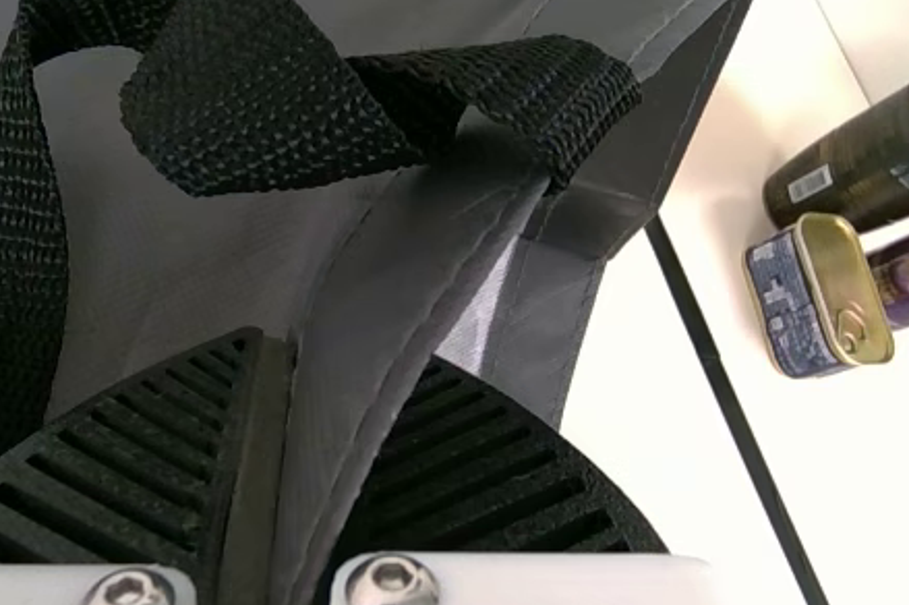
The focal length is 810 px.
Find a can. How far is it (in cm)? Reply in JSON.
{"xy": [812, 282], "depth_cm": 49.4}
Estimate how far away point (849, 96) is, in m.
0.662
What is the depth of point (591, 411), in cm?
44.8
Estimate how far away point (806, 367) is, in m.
0.500
